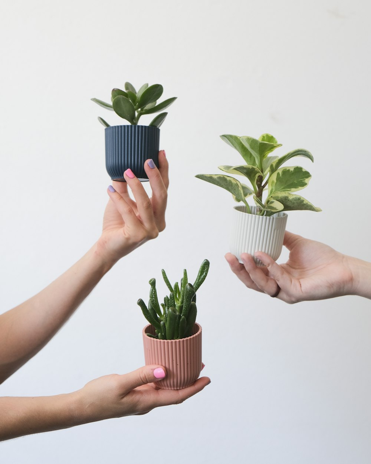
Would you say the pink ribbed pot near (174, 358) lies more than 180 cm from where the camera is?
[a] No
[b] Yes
[a]
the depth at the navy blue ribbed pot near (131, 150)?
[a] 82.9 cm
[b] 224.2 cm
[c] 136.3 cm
[a]
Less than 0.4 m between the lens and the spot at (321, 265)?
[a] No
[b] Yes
[a]
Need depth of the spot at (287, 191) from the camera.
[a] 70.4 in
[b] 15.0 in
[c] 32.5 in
[c]
